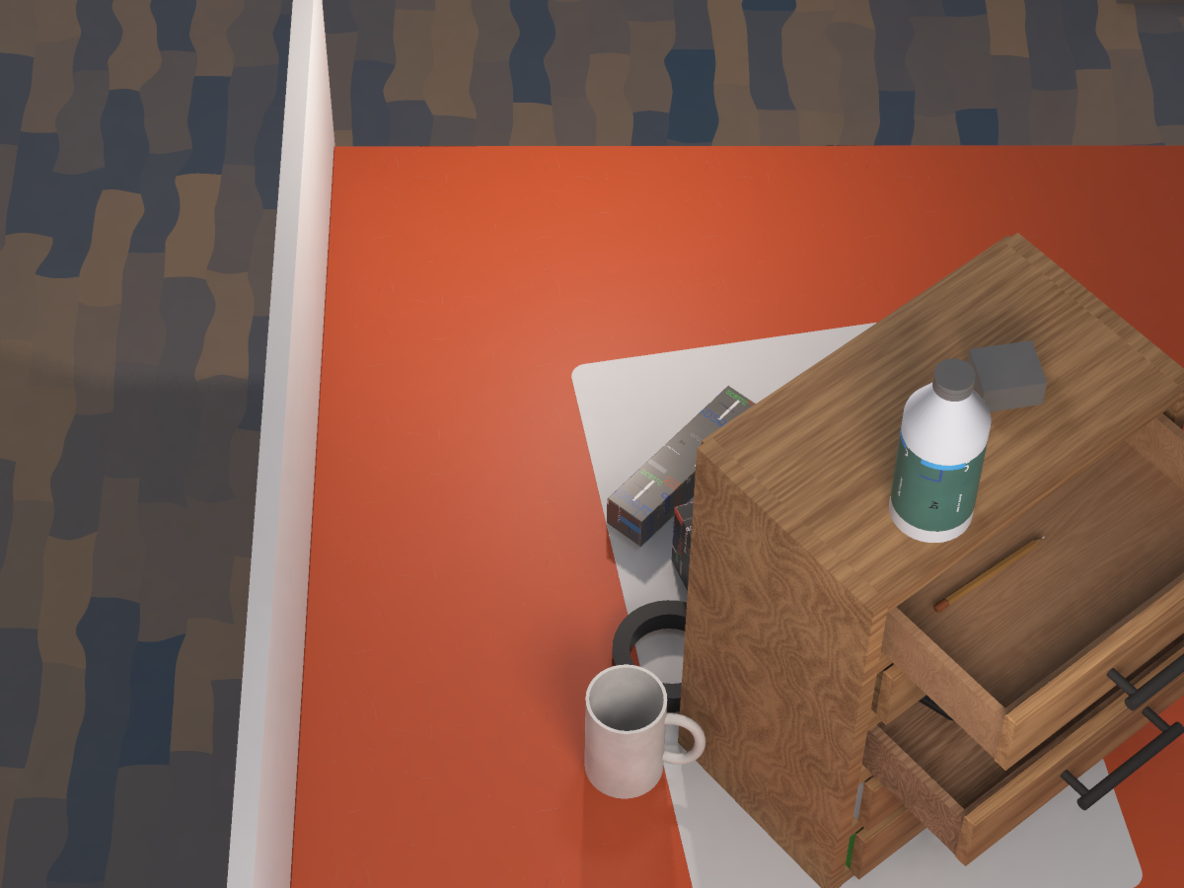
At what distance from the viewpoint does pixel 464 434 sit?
2801 millimetres

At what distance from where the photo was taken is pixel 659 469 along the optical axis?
2.726m

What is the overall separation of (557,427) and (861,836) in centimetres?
57.4

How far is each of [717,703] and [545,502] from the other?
1.190ft

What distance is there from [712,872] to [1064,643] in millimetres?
444

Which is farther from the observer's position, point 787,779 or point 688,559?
point 688,559

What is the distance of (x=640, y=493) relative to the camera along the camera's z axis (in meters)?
2.709

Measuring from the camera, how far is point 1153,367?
229.1 cm

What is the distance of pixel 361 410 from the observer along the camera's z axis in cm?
281.8

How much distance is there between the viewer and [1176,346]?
2878mm

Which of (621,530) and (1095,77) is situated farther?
(1095,77)

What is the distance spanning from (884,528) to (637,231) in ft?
2.762

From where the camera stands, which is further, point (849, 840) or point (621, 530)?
point (621, 530)

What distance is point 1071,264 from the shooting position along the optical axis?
2.942 metres

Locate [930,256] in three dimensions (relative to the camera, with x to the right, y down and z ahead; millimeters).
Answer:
(350, -194, 2948)

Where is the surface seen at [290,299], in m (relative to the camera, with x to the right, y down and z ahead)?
(-0.269, -0.129, 2.546)

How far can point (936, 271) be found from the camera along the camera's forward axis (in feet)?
9.629
